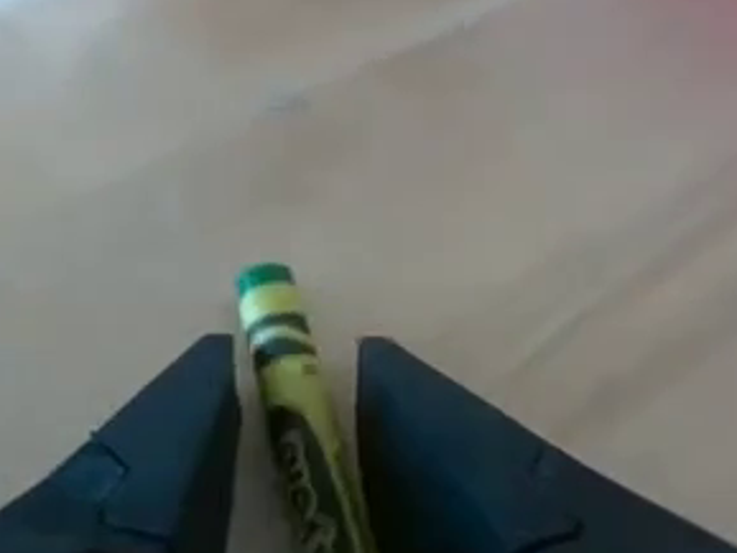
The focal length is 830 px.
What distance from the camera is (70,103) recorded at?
0.347ft

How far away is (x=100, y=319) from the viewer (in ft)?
0.30

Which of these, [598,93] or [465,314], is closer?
[465,314]

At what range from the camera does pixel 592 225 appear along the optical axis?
115mm

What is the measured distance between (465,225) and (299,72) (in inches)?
1.30

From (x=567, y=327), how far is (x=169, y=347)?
4.8 cm

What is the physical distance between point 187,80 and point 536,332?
0.189 ft

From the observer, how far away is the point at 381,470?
0.288 ft

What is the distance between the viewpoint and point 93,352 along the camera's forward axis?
9.0 centimetres

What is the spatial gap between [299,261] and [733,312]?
0.06 m

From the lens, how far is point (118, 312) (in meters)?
0.09

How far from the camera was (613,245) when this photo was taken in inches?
4.50

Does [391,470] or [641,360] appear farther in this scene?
[641,360]

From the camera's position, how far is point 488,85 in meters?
0.12

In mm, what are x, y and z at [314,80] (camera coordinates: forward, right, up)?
(119, -8, 28)

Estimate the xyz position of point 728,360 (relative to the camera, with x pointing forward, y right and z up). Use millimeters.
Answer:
(108, 42, -10)

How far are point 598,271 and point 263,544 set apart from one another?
54 mm

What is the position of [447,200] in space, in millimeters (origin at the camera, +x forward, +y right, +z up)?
(112, 10, 10)

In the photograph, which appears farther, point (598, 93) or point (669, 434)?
point (598, 93)

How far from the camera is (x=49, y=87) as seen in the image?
0.11 meters
